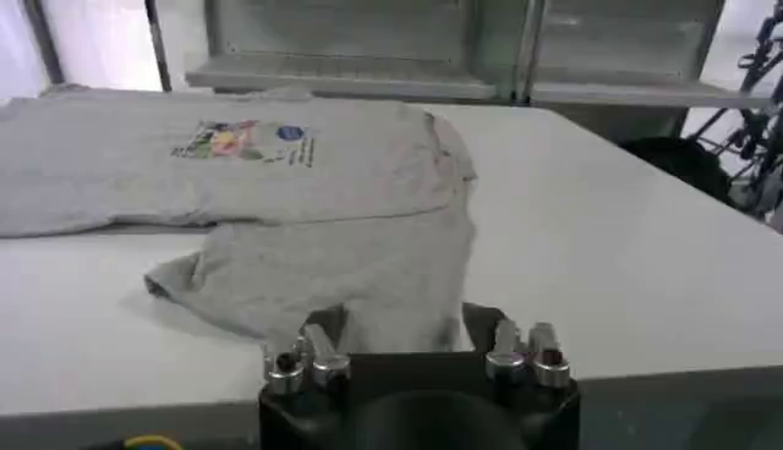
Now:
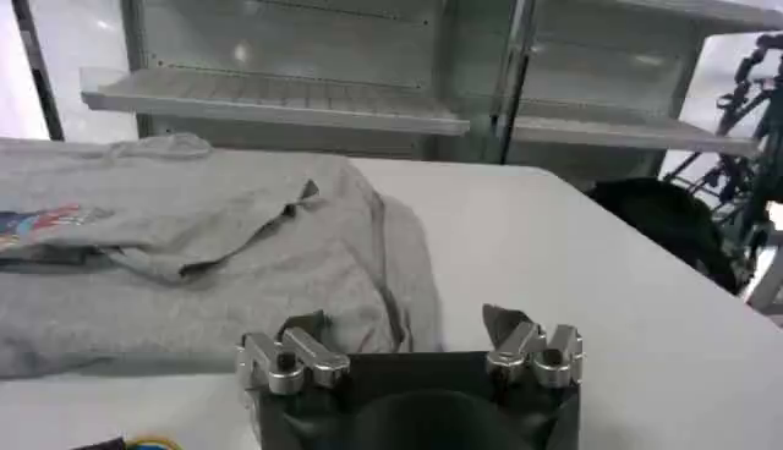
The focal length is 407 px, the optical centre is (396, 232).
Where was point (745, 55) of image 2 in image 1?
[768, 15]
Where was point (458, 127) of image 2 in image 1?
[485, 92]
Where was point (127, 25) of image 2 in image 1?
[208, 20]
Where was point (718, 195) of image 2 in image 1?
[740, 152]
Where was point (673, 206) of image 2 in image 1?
[685, 158]
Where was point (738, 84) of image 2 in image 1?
[760, 44]
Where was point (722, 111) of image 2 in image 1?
[744, 71]
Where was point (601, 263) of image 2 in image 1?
[570, 152]
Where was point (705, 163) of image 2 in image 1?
[729, 123]
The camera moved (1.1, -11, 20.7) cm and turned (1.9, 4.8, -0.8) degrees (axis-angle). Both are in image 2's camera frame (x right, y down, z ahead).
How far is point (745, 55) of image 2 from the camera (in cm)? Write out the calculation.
Match in image 1: (768, 15)
Lens distortion: small
Without the rotation = (768, 15) rotated by (-1.9, -4.8, 0.8) degrees = (707, 50)
Shift in x = 707 - 745 = -38 px
Pixels from centre = 707 - 396 = 311 px
Depth = (focal length · move right - pixels from centre · move ahead) / shift = (407 · 1.1 - 311 · 20.7) / (-38) = (447.7 - 6437.7) / (-38) = -5990 / (-38) = 157.6 cm
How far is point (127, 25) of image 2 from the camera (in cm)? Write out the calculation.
Match in image 1: (208, 20)
Lens distortion: small
Without the rotation = (208, 20) rotated by (-1.9, -4.8, 0.8) degrees = (172, 25)
Shift in x = 172 - 127 = 45 px
Pixels from centre = 172 - 396 = -224 px
Depth = (focal length · move right - pixels from centre · move ahead) / shift = (407 · 1.1 - (-224) · 20.7) / 45 = (447.7 - (-4636.8)) / 45 = 5084.5 / 45 = 113.0 cm
